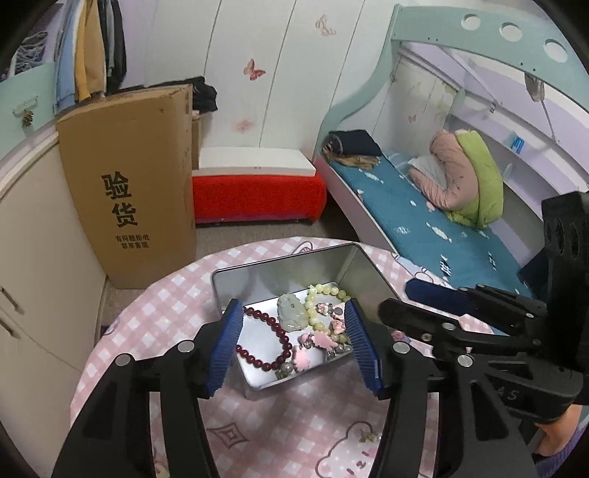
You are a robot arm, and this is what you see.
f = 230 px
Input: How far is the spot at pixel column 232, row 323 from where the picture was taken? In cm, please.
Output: 9.8 centimeters
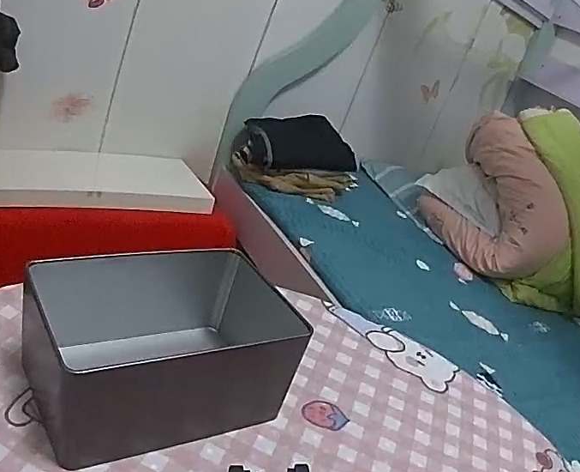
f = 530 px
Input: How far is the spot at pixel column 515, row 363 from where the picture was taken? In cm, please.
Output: 113.3 centimeters
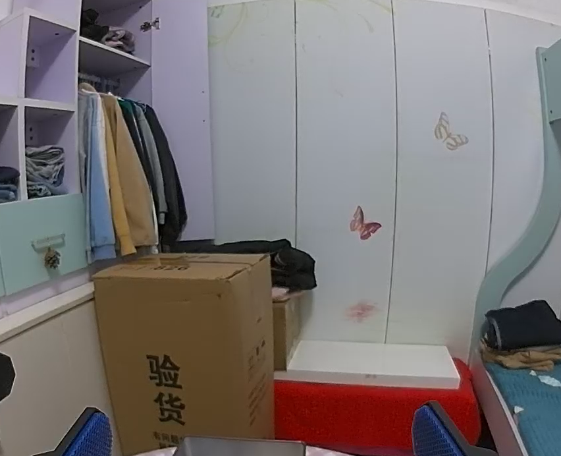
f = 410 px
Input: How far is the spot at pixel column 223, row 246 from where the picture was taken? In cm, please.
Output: 160.8 centimeters
